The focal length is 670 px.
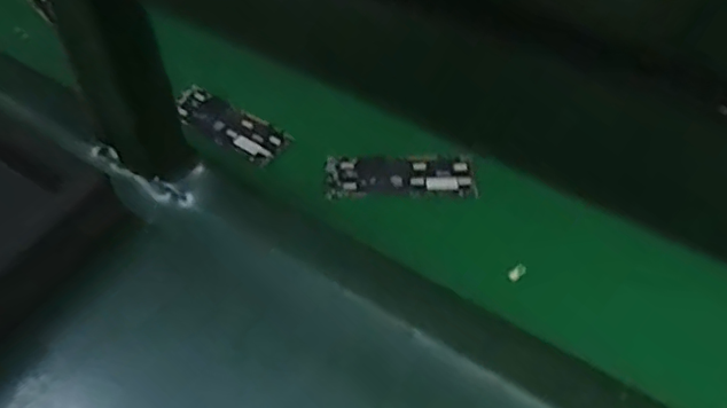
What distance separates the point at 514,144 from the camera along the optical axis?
1326 millimetres

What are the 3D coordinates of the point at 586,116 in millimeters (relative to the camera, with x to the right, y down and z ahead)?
(427, -168, 1290)

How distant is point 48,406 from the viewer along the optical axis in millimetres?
439

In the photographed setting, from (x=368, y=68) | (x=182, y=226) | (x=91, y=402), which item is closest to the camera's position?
(x=91, y=402)

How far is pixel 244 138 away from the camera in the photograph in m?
0.587

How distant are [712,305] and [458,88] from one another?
0.862 m

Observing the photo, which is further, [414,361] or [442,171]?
[442,171]

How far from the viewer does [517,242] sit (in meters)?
0.510

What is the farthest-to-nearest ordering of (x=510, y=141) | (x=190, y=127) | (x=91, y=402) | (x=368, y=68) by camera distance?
(x=510, y=141) > (x=368, y=68) > (x=190, y=127) > (x=91, y=402)

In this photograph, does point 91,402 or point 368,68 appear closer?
point 91,402

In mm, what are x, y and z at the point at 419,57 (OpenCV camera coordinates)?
(102, -267, 1231)

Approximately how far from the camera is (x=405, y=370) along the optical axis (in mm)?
443

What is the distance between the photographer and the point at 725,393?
43.5 cm

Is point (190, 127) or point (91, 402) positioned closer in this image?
point (91, 402)

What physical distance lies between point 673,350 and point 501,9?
2.907 feet

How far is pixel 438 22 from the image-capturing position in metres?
1.209

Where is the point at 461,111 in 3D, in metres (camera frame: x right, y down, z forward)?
(0.189, -0.178, 1.298)

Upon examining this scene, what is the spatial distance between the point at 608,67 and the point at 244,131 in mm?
879

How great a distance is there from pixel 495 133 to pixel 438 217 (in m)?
0.827

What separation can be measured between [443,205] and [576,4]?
32.40 inches

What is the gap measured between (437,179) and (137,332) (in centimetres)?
25.7

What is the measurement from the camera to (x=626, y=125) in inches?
50.00

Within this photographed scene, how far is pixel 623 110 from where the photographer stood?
49.74 inches
